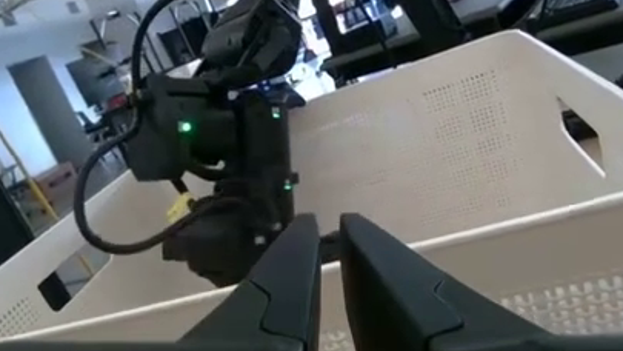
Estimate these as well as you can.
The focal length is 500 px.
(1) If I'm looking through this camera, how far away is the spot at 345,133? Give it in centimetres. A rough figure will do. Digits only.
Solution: 46
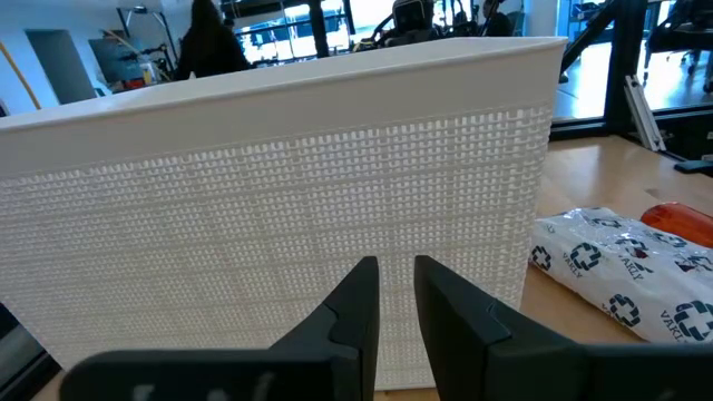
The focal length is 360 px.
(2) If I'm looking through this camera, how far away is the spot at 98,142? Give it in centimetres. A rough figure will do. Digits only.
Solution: 18
